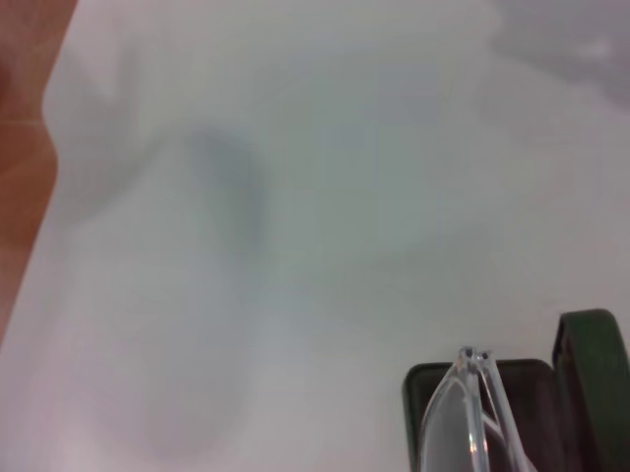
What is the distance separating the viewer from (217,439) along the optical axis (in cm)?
24.3

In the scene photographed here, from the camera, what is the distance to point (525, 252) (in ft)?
0.933

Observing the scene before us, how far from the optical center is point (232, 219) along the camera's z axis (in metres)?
0.289

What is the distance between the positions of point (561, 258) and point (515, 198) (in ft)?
0.122

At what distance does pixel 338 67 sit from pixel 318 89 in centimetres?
2.0

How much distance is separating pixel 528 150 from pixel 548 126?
0.069 feet

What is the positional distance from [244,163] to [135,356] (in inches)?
4.27

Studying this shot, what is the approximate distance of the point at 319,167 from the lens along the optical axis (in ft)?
0.998

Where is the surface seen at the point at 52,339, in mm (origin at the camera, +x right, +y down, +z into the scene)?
(-116, 44, 260)

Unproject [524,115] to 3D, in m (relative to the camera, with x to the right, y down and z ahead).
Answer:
(0.109, -0.066, 0.322)

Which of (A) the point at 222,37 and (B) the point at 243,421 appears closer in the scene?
(B) the point at 243,421

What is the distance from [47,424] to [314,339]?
0.373 feet

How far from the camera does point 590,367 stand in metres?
0.190

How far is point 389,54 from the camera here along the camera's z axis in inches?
13.39

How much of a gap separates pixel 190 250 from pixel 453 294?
124 mm

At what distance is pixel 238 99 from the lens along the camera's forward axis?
1.059ft

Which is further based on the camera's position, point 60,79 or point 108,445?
point 60,79

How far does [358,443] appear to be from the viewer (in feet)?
0.799

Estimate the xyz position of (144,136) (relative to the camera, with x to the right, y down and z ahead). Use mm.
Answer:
(-92, -53, 310)

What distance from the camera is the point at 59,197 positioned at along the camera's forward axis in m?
0.292
